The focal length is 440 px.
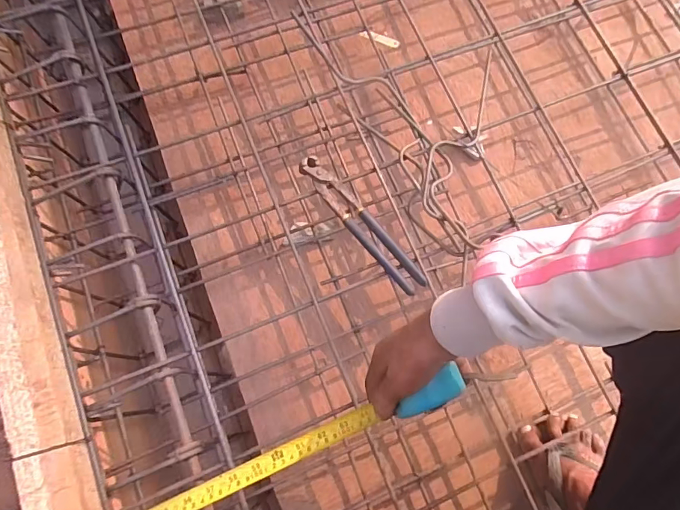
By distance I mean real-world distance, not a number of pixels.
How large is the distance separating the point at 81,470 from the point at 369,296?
1.375ft

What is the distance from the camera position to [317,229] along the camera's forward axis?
2.347 feet

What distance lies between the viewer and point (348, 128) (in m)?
0.772

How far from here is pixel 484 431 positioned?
0.644 m

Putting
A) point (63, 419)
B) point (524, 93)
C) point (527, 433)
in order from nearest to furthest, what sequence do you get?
1. point (63, 419)
2. point (527, 433)
3. point (524, 93)

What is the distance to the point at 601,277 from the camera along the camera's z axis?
0.261m

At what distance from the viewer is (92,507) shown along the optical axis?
51.9cm

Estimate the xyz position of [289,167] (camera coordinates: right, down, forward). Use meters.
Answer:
(-0.080, -0.144, 0.738)

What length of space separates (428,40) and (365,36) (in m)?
0.118

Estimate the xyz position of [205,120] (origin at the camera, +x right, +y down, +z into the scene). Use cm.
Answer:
(-22.6, -22.9, 78.1)

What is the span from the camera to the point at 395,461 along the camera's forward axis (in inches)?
24.88

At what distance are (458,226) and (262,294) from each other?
0.319 metres

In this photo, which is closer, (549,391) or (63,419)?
(63,419)

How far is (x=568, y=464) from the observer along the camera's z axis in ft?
1.815

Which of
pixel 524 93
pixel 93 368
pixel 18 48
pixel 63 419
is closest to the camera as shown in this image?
pixel 63 419

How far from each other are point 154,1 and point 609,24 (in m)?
0.854

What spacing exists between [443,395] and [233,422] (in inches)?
19.77

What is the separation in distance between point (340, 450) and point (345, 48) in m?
0.675

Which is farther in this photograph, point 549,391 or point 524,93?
point 524,93

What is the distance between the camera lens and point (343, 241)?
2.358 ft

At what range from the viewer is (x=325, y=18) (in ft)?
2.724

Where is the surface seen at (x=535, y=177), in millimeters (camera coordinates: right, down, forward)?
(343, -135, 747)

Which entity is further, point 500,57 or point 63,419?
point 500,57
